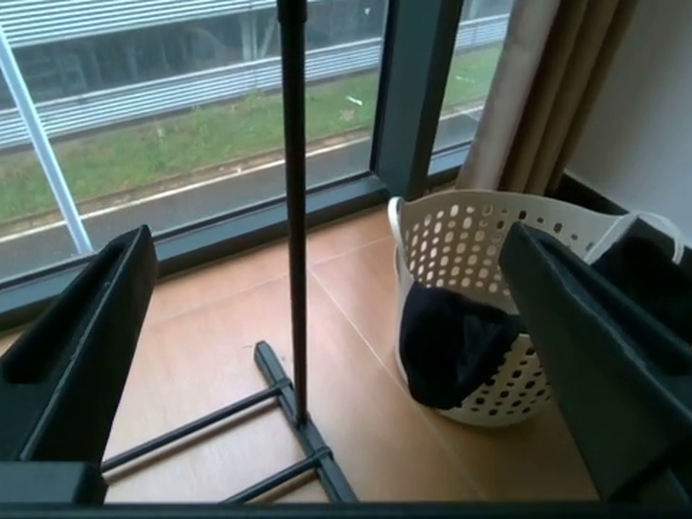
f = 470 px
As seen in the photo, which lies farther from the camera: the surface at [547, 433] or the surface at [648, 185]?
The surface at [648, 185].

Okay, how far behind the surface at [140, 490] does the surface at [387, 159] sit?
About 580 mm.

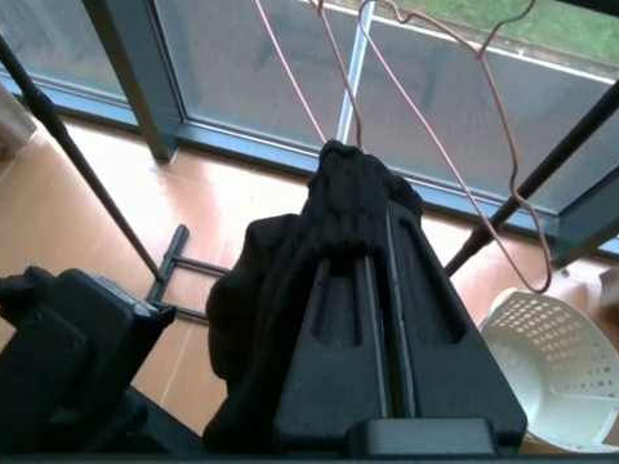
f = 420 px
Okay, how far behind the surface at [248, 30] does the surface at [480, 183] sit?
About 299 mm.

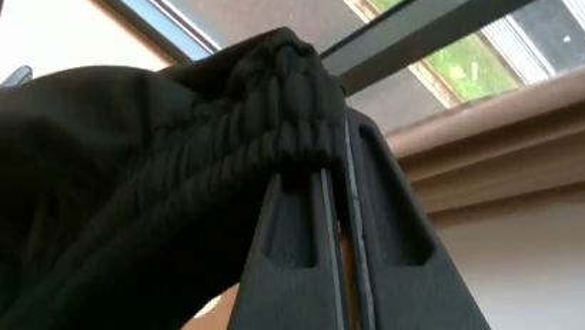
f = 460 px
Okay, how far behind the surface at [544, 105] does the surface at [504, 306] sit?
About 158 mm.

